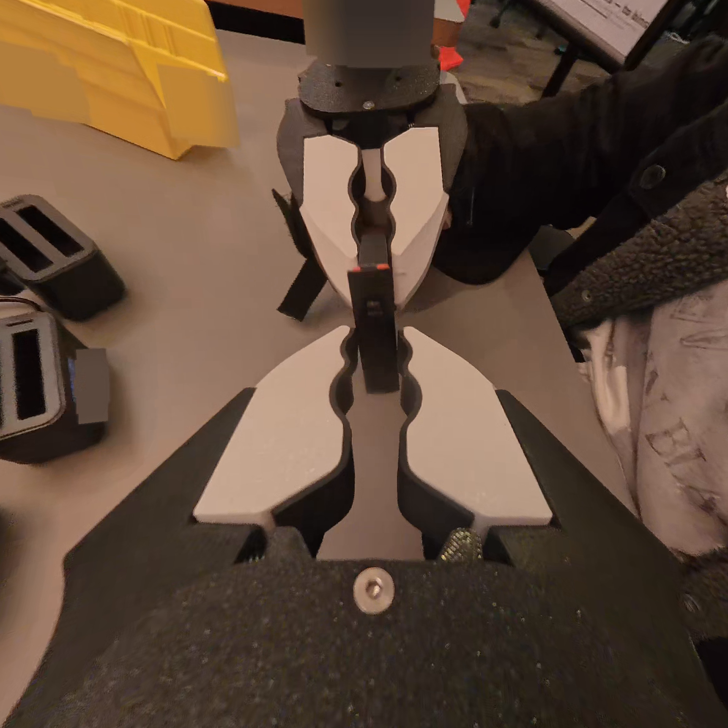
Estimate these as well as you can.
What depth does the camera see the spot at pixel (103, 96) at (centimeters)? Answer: I'd estimate 31.5 cm.
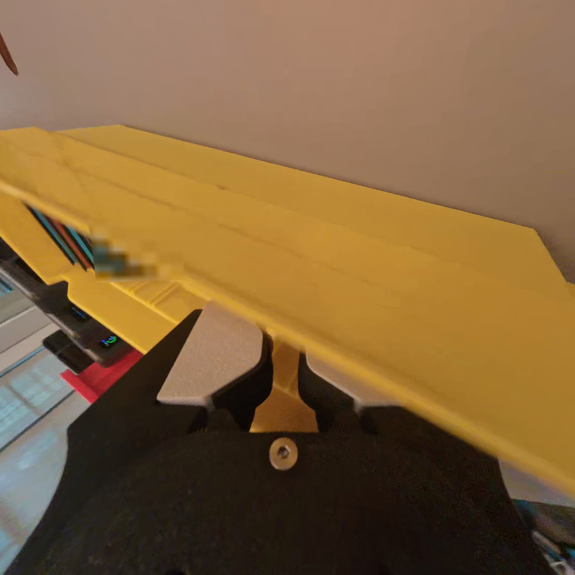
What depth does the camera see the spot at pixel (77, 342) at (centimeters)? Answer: I'd estimate 32.4 cm.
